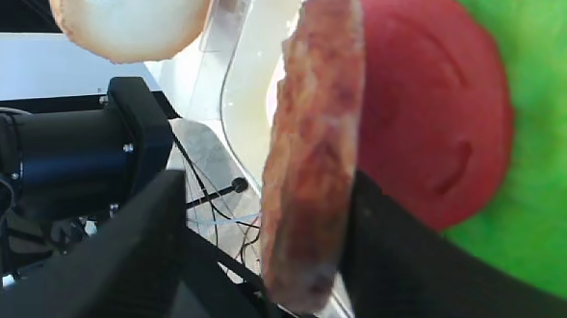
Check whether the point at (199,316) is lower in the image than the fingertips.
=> yes
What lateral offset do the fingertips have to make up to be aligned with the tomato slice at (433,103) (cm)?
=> 5.2 centimetres to the right
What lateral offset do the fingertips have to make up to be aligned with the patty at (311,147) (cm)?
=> 1.1 centimetres to the right
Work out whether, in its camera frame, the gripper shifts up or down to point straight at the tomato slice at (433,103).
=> up
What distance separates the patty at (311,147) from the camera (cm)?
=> about 10.4 centimetres
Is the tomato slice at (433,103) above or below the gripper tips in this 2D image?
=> above
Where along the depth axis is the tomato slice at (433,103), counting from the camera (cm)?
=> about 14.2 centimetres
